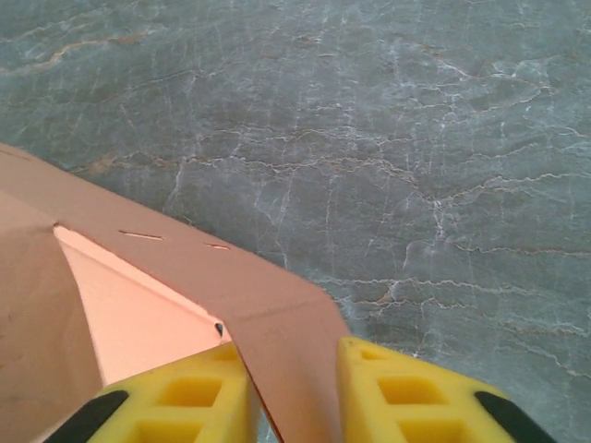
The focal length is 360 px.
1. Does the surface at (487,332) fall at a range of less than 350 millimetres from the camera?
yep
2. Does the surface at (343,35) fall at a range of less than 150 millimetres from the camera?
nope
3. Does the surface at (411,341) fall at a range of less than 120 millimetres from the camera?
nope
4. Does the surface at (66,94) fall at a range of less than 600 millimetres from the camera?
yep
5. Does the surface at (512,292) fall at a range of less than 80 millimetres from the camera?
nope
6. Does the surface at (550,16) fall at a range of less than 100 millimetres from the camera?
nope
